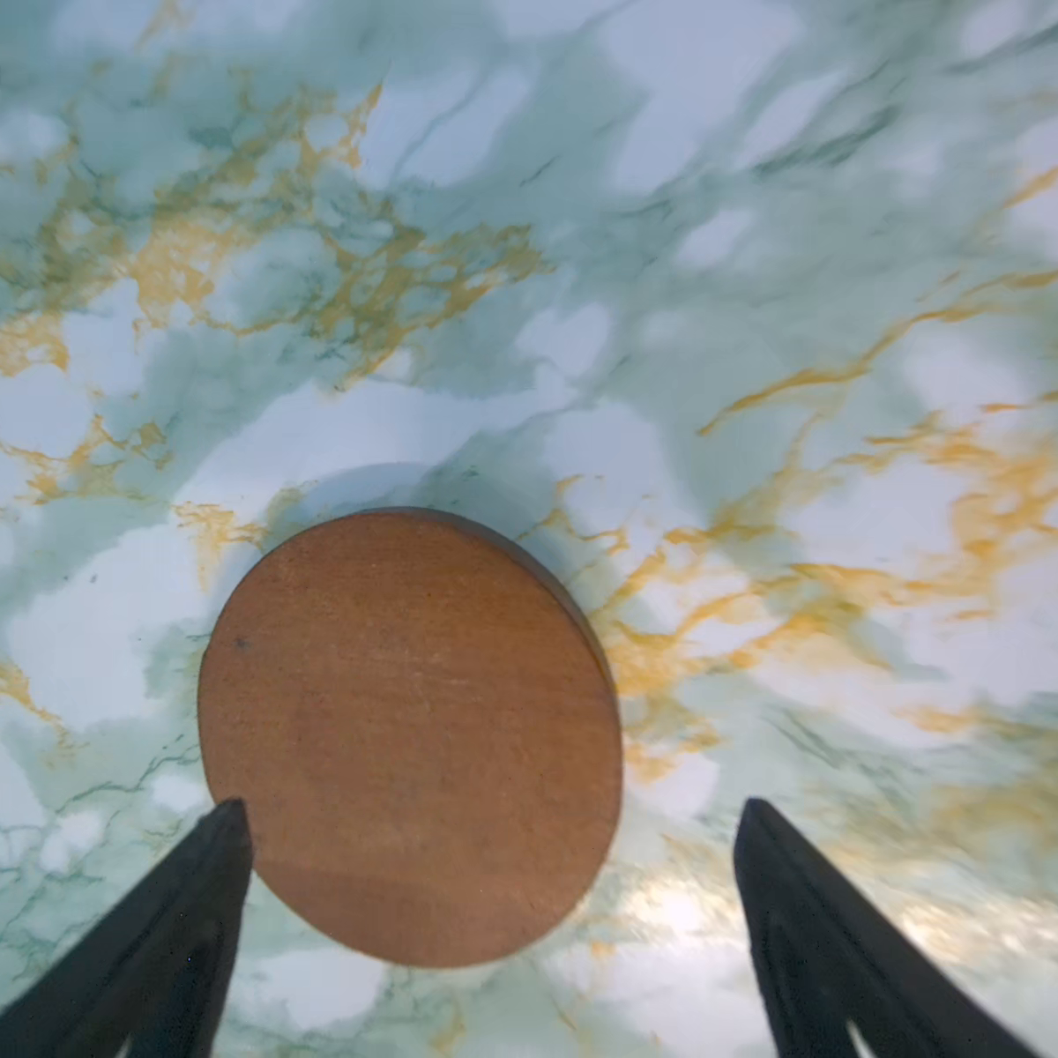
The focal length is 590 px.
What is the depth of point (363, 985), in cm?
16.9
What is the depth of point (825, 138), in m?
0.123
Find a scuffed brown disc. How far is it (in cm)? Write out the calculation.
Position in the image: (413, 733)
Opposite edges: (299, 534), (532, 941)
Size in the image = sqrt((532 - 299)**2 + (941 - 534)**2) = 469 px
Actual size ~ 10.8 cm
Depth = focal length * actual size / size in the image = 590 * 10.8 / 469 = 13.6 cm
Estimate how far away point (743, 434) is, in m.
0.132
